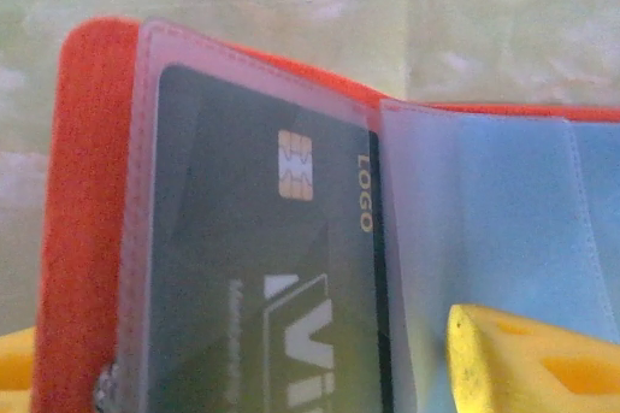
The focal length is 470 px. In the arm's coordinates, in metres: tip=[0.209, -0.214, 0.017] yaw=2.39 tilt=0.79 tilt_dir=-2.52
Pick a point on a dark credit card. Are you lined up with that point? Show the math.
Dark credit card: pixel (266, 341)
Where the gripper would land, going straight down: (298, 299)
Gap right in the picture ≈ -0.010 m
Gap up in the picture ≈ -0.005 m
Picture right, in the arm's axes = (cos(yaw), sin(yaw)) = (cos(2.39), sin(2.39)) = (-0.731, 0.683)
Picture up, in the arm's axes = (-sin(yaw), cos(yaw)) = (-0.683, -0.731)
Move = gap right × picture right + gap up × picture up = -0.010 × (-0.731, 0.683) + (-0.005) × (-0.683, -0.731) = (0.011, -0.003) m
Goal = tip + move = (0.209, -0.214) + (0.011, -0.003) = (0.220, -0.217) m
Length of the move = √(0.011² + (-0.003)²) = 0.011 m
Lined up (within 0.02 m)? 0.011 < 0.02, so yes
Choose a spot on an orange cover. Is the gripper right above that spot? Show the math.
Orange cover: pixel (90, 133)
Where the gripper would land, going straight down: (298, 299)
Gap right in the picture ≈ -0.035 m
Gap up in the picture ≈ 0.021 m
Picture right, in the arm's axes = (cos(yaw), sin(yaw)) = (cos(2.39), sin(2.39)) = (-0.731, 0.683)
Picture up, in the arm's axes = (-sin(yaw), cos(yaw)) = (-0.683, -0.731)
Move = gap right × picture right + gap up × picture up = -0.035 × (-0.731, 0.683) + 0.021 × (-0.683, -0.731) = (0.011, -0.039) m
Goal = tip + move = (0.209, -0.214) + (0.011, -0.039) = (0.220, -0.253) m
Length of the move = √(0.011² + (-0.039)²) = 0.041 m
Lined up (within 0.02 m)? 0.041 ≥ 0.02, so no
